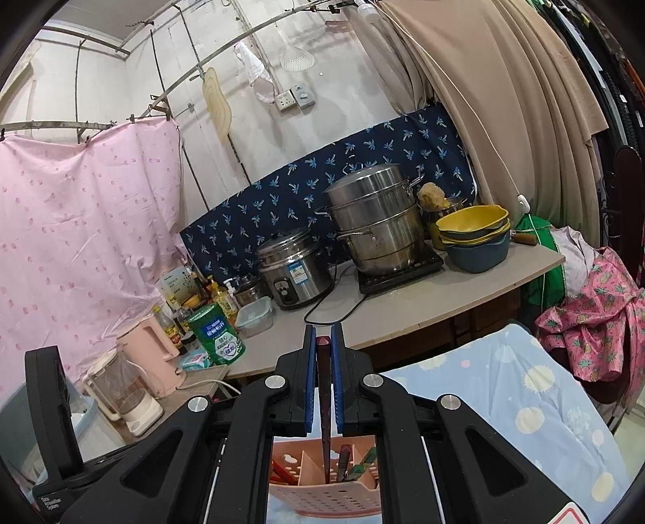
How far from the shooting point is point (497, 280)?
21.64 inches

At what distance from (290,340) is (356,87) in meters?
1.149

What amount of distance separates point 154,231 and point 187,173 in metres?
0.407

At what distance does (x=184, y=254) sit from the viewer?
119.9cm

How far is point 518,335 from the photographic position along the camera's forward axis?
388mm

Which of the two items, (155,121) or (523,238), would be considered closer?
(523,238)

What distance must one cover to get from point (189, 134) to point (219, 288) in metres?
0.873

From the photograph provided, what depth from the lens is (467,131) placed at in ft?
2.496

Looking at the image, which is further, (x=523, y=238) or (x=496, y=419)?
(x=523, y=238)

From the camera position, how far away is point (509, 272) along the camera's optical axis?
55.0cm

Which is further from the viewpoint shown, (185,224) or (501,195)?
(185,224)

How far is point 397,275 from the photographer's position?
74.8 centimetres

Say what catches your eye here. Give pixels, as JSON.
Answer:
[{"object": "blue dotted cloth", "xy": [536, 403]}, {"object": "dark red chopstick", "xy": [323, 375]}, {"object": "pink perforated utensil holder", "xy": [322, 493]}]

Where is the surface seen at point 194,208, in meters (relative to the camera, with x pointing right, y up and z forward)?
(-0.717, 0.346, 1.225)

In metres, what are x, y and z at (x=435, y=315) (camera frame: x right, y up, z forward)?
(0.269, -0.107, 0.555)

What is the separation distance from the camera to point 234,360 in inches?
28.77

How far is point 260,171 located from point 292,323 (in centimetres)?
76.4

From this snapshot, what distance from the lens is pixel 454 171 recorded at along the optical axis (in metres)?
0.853
